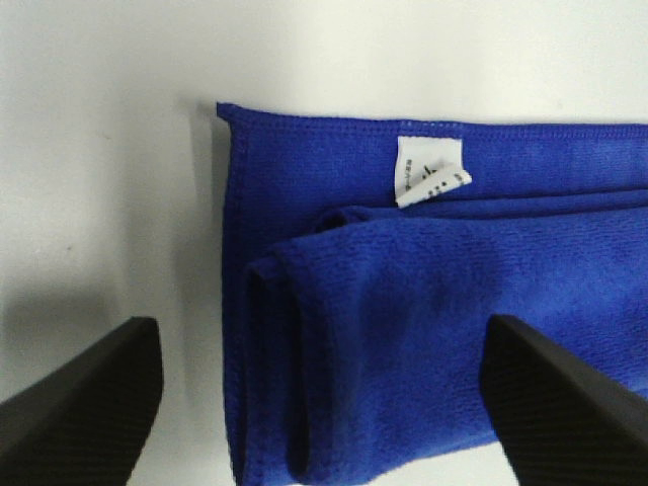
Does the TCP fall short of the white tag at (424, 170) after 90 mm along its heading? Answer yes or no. no
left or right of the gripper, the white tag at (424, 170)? right
